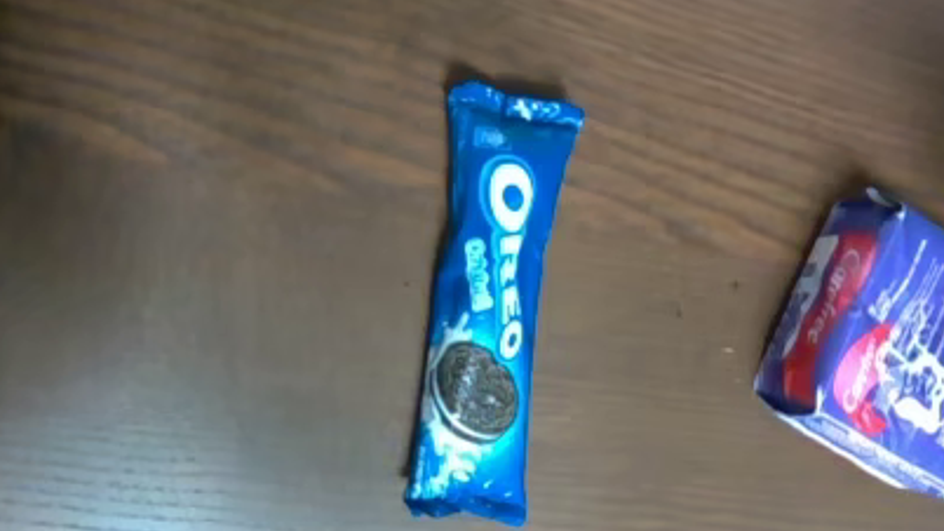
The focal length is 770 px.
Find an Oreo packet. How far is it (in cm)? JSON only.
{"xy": [513, 132], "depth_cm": 34.2}
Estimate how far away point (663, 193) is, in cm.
39.8
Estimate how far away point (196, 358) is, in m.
0.332
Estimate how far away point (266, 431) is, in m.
0.345
